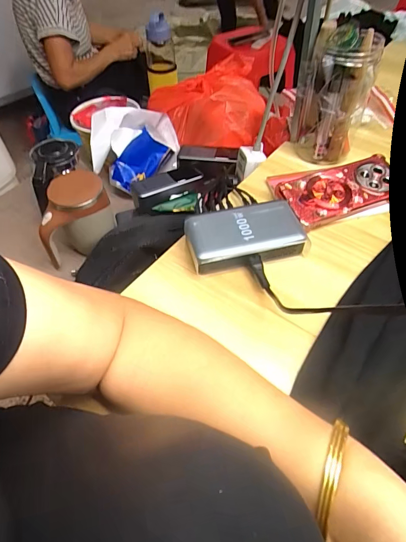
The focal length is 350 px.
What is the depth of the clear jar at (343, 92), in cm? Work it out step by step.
Opposite edges: (351, 24), (310, 161)
Physical span ≈ 19.8 cm
Span in the image = √((351 - 310)² + (161 - 24)²) = 143 px
Depth = focal length × physical span / span in the image = 350 × 19.8 / 143 = 48.5 cm
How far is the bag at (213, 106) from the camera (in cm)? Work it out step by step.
Opposite edges: (147, 104), (265, 104)
Physical span ≈ 24.2 cm
Span in the image = 265 - 147 = 118 px
Depth = focal length × physical span / span in the image = 350 × 24.2 / 118 = 71.8 cm
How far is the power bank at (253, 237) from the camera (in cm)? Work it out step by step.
Opposite edges: (188, 247), (301, 223)
Physical span ≈ 13.6 cm
Span in the image = √((301 - 188)² + (247 - 223)²) = 116 px
Depth = focal length × physical span / span in the image = 350 × 13.6 / 116 = 41.0 cm
